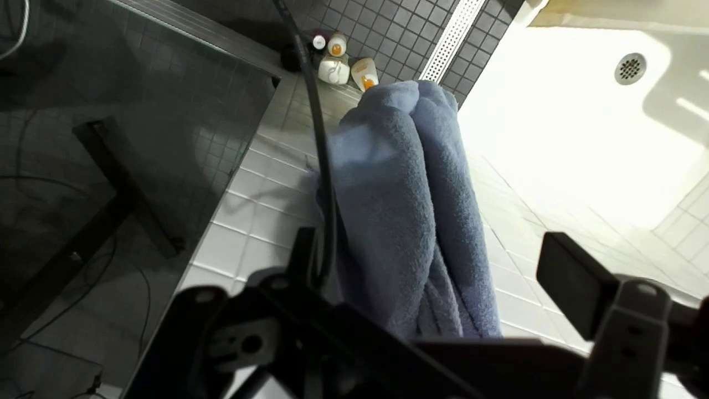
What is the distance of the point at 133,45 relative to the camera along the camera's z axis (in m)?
1.28

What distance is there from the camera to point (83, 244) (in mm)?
1181

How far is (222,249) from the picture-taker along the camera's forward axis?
0.41m

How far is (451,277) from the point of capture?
38.9 cm

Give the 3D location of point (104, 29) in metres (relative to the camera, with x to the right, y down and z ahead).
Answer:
(-0.773, -0.526, 1.255)

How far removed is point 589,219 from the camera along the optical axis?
1.35m

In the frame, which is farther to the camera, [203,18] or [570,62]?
[570,62]

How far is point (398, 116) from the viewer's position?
57.5 cm

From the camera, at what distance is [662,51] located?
4.556 feet

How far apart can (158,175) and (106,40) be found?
46.8cm

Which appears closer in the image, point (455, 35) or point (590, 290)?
point (590, 290)

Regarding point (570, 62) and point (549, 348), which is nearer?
point (549, 348)

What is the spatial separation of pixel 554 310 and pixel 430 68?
3.137 feet

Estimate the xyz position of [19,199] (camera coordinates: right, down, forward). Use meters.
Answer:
(-1.244, -0.001, 1.509)

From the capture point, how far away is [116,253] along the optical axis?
1609mm

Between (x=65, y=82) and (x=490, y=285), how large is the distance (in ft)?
4.92

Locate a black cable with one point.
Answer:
(318, 127)

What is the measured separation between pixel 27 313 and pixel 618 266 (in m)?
1.42
